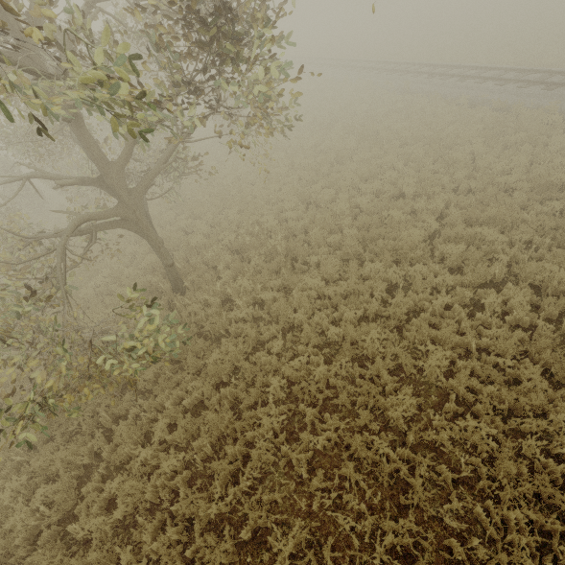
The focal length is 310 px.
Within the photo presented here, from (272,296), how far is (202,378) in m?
3.06

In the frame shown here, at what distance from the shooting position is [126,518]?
19.1 ft

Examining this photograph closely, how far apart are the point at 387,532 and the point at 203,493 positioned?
3.14m

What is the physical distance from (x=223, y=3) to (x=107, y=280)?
32.1 ft

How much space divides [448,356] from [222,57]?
22.4ft

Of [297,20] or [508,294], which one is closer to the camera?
[508,294]

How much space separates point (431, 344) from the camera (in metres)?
6.44

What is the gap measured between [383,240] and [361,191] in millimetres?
3854

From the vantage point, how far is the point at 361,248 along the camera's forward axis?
9631 mm

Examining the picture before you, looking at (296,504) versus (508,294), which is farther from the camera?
(508,294)

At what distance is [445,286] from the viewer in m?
8.26

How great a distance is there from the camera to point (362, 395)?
6.35 metres

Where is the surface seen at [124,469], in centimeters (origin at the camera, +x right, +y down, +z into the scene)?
(-342, 404, 653)

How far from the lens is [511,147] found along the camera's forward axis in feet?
41.1

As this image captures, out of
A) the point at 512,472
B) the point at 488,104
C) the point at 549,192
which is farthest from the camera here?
the point at 488,104

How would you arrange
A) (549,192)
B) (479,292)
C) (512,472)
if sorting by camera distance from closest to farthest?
(512,472), (479,292), (549,192)

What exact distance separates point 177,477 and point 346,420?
3448 millimetres

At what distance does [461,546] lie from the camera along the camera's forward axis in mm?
4583

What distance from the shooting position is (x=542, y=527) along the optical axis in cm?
445

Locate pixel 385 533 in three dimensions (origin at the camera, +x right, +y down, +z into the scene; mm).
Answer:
(1667, 4089, 4876)

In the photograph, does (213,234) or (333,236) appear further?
(213,234)

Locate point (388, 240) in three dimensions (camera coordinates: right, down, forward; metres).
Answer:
(3.41, -1.35, 9.87)
